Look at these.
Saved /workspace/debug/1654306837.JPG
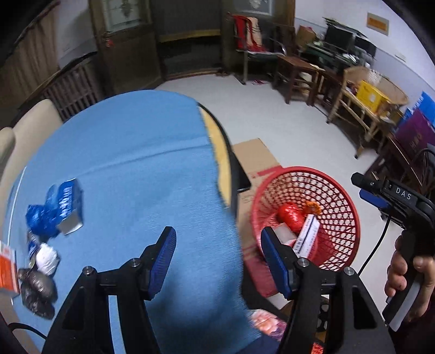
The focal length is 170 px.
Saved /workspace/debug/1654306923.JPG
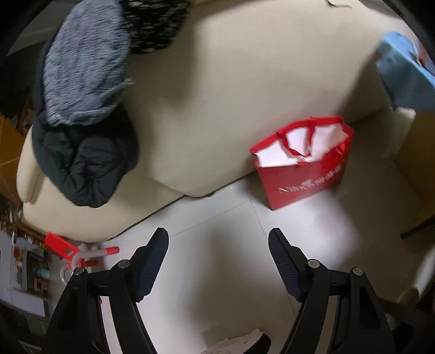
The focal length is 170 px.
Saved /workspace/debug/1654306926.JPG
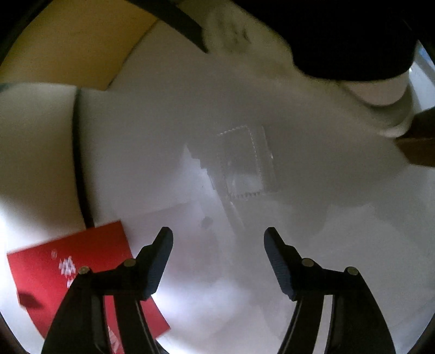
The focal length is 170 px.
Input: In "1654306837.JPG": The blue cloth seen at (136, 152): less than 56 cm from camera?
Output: yes
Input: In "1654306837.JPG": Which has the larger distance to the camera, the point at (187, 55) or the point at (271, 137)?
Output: the point at (187, 55)
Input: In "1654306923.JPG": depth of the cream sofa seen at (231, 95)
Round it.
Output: 16 cm
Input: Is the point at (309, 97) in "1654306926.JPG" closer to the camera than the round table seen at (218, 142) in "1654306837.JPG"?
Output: yes
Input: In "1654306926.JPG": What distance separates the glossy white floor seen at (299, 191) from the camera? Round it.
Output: 14 cm
